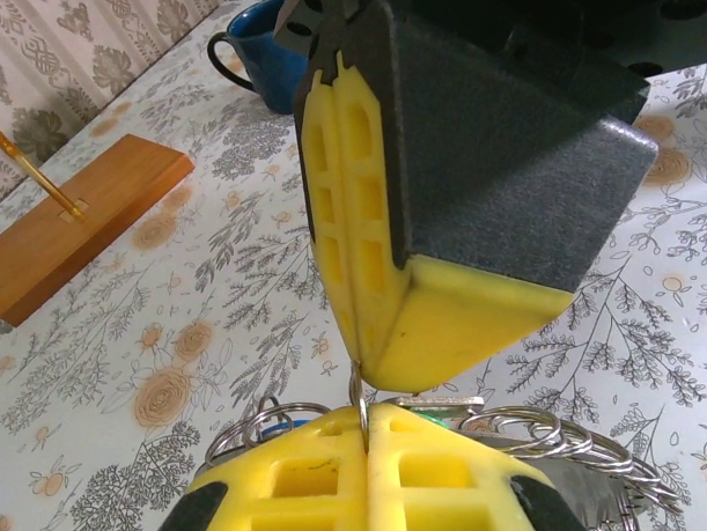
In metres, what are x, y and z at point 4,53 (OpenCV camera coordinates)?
(-0.408, -0.247, 0.527)

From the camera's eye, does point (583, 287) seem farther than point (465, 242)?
Yes

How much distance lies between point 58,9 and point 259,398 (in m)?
0.591

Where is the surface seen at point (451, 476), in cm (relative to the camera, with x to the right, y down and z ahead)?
(1.6, 3.4, 7.2)

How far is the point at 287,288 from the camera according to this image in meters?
0.321

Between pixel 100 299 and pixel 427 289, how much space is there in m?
0.377

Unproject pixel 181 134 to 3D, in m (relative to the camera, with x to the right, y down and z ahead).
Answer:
(-0.195, -0.148, 0.509)

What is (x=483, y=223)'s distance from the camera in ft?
0.229

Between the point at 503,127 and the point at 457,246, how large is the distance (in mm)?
20

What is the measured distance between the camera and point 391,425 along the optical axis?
8.2cm

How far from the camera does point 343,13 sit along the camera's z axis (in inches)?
2.91

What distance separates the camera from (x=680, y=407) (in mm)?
206

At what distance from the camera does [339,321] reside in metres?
0.102

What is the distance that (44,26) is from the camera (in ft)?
1.827

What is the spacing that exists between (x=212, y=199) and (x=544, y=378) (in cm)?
31.6

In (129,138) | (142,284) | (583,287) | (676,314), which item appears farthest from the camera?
(129,138)

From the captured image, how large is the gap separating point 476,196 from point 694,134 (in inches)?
12.89

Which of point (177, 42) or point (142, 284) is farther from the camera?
point (177, 42)

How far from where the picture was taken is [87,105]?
0.616 metres

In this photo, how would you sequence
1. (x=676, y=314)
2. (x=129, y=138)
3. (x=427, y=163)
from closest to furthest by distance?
1. (x=427, y=163)
2. (x=676, y=314)
3. (x=129, y=138)

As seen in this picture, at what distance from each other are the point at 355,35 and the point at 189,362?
0.916 ft

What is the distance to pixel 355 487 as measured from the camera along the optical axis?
0.204 feet
